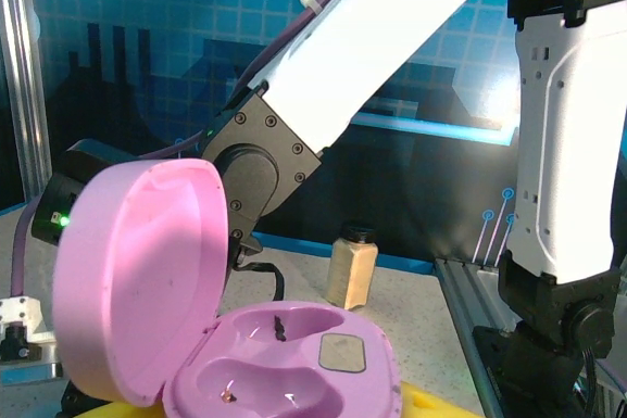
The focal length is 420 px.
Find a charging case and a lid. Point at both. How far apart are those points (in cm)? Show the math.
Charging case: pixel (277, 393), depth: about 7.3 cm
Lid: pixel (140, 265), depth: about 7.1 cm
Gap across the image: about 3.2 cm
Depth gap = 7.3 - 7.1 = 0.2 cm
Distance = sqrt(gap across the image^2 + depth gap^2) = sqrt(3.2^2 + 0.2^2) = 3.2 cm
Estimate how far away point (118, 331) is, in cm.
6.3
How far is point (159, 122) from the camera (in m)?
0.711
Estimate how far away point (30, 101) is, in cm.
71.7
